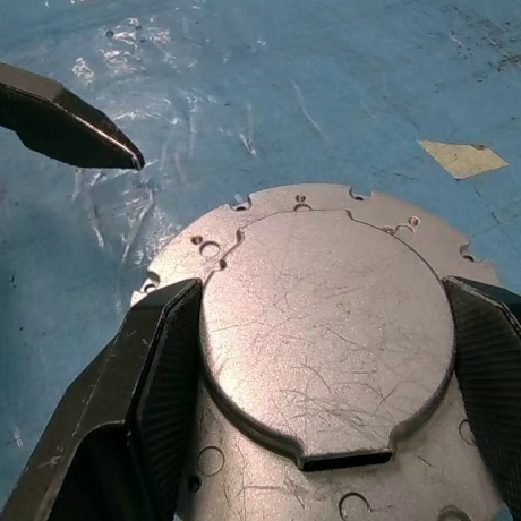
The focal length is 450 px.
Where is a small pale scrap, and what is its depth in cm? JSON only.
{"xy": [466, 161], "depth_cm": 18.8}
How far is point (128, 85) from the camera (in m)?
0.241
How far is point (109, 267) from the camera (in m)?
0.169
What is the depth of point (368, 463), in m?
0.078
